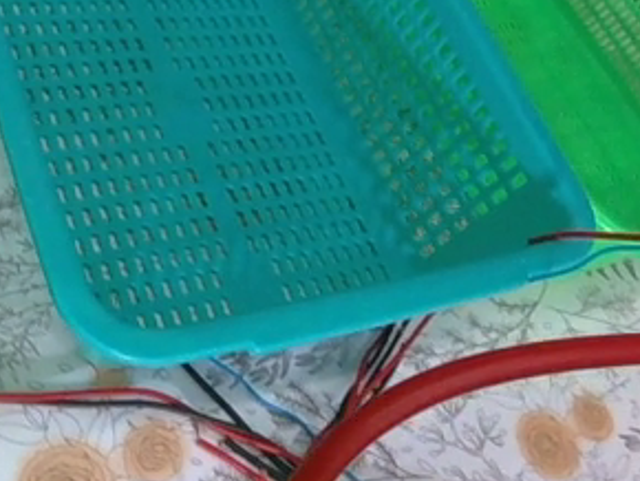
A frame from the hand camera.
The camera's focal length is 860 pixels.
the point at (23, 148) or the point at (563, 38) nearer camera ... the point at (23, 148)
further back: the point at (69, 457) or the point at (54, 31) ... the point at (54, 31)
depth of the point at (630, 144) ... 65 cm
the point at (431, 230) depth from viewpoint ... 48 cm
